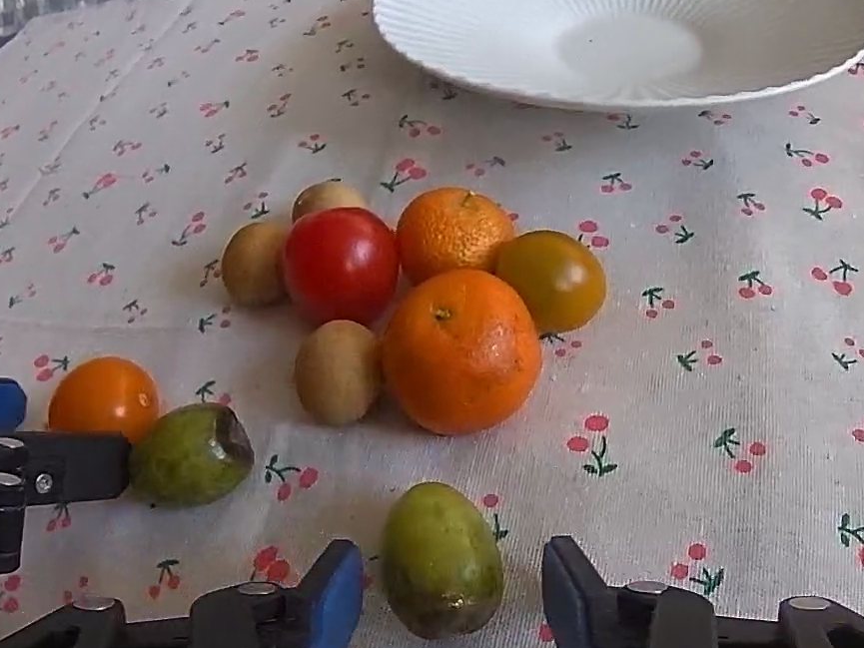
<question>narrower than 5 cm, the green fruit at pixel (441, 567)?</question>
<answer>Yep</answer>
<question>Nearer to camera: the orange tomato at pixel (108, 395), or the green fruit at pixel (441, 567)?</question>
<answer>green fruit</answer>
